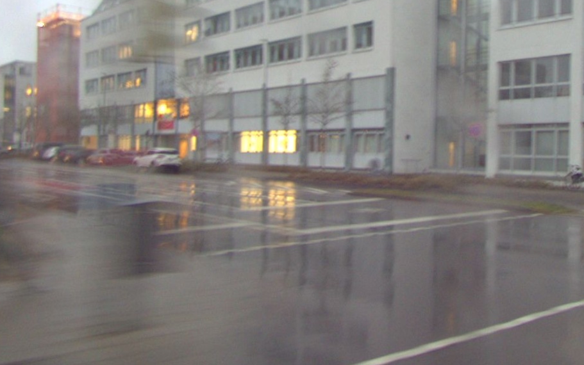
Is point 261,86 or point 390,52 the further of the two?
point 261,86

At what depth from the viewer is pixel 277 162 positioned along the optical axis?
53288 millimetres

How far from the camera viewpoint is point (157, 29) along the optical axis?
70.4 meters

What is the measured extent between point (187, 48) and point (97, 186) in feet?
129

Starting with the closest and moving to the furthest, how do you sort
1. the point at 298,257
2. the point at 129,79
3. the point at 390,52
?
the point at 298,257 < the point at 390,52 < the point at 129,79

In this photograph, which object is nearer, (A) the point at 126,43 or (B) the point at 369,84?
(B) the point at 369,84

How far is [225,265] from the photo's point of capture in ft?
30.9

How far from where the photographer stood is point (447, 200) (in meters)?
19.8

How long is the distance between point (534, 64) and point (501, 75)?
2.22m

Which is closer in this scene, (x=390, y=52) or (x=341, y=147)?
(x=390, y=52)

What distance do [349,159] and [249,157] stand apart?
13678 mm

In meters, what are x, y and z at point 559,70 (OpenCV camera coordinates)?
(14.18, -5.73, 32.40)

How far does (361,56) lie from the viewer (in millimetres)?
44413

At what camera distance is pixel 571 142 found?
1282 inches

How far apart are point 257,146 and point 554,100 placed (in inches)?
1123

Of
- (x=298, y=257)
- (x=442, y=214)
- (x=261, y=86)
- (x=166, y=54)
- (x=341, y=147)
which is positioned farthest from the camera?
(x=166, y=54)

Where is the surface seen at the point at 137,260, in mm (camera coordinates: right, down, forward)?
(-2217, 1088, 9560)

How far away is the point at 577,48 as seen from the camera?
31.4 m

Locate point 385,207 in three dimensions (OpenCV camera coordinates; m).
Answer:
(2.75, 0.69, 18.40)

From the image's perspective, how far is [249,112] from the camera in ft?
184

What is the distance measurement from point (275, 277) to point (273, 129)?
1192 centimetres

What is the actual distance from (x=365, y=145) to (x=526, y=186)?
17.0 meters

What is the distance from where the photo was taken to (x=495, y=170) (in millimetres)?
35592
